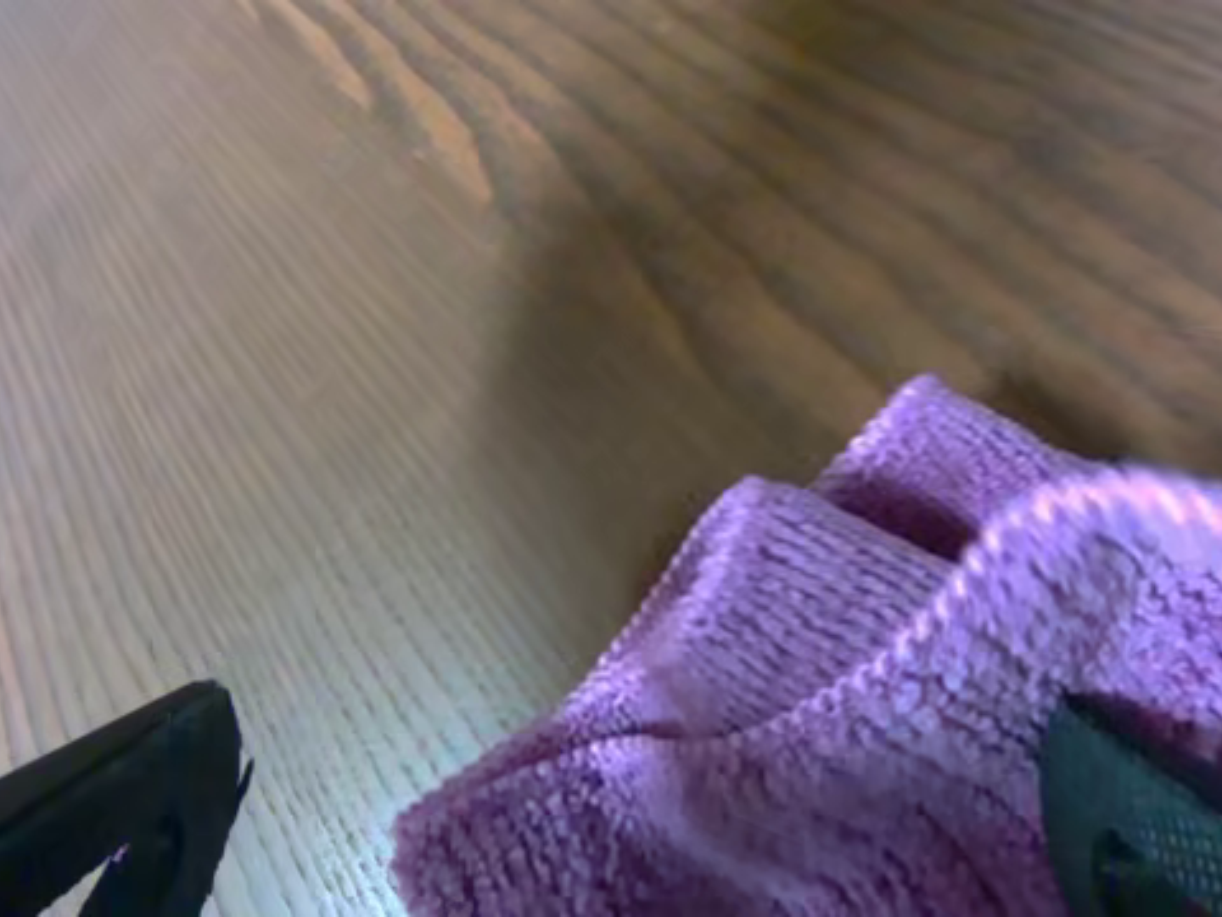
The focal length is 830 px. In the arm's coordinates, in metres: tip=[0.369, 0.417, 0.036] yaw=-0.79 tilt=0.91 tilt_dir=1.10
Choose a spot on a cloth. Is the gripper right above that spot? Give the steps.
Cloth: pixel (775, 767)
Spot straight below the gripper: (655, 762)
Gap right in the image: about 0.014 m
Gap up in the image: about 0.000 m
Image right, in the arm's axes = (cos(yaw), sin(yaw)) = (cos(-0.79), sin(-0.79)) = (0.704, -0.710)
Image up, in the arm's axes = (-sin(yaw), cos(yaw)) = (0.710, 0.704)
Move = gap right * image right + gap up * image up = 0.014 * (0.704, -0.710) + 0.000 * (0.710, 0.704) = (0.010, -0.010) m
Goal = tip + move = (0.369, 0.417) + (0.010, -0.010) = (0.379, 0.407) m
Distance to move = sqrt(0.010^2 + (-0.010)^2) = 0.014 m
Lined up (within 0.02 m)? 0.014 < 0.02, so yes
